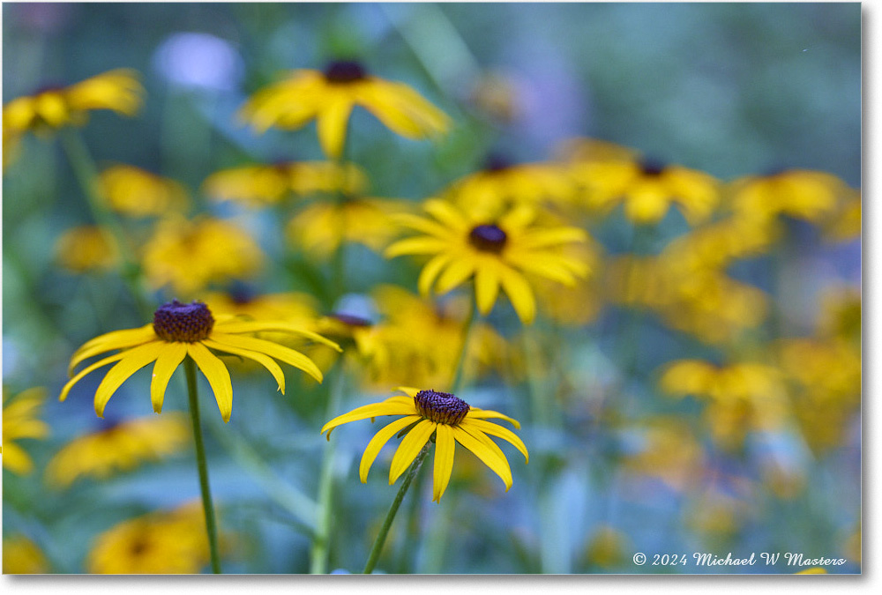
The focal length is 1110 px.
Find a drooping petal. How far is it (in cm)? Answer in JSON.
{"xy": [269, 326], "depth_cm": 25.6}
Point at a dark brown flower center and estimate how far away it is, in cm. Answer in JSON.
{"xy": [183, 322], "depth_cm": 25.3}
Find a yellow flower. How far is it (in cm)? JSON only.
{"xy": [195, 345], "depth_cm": 25.3}
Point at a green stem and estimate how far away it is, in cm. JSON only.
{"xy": [203, 466], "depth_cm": 24.5}
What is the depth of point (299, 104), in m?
0.342
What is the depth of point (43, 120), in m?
0.328
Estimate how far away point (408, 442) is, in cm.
24.0
